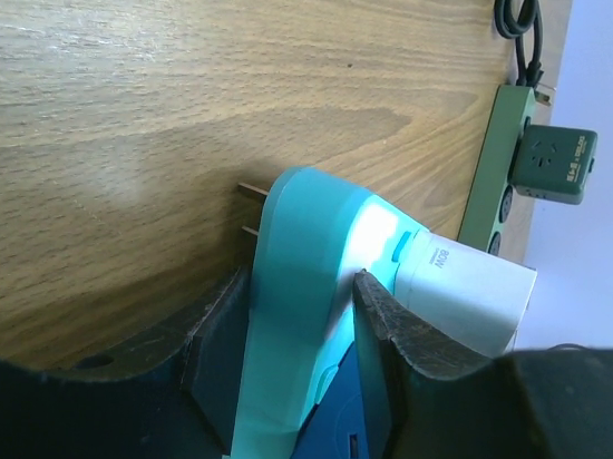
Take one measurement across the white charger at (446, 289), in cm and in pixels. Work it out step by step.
Physical span ≈ 5.5 cm
Endpoints: (397, 271), (521, 317)
Apparent span = √((521 − 397)² + (317 − 271)²) = 132 px
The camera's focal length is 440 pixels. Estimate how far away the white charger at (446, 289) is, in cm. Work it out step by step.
Depth = focal length × physical span / apparent span = 440 × 5.5 / 132 = 18.3 cm
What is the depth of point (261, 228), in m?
0.142
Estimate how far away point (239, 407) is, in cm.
16.6
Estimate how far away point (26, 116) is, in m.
0.098
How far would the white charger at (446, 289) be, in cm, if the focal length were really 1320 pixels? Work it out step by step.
Depth = focal length × physical span / apparent span = 1320 × 5.5 / 132 = 55.0 cm
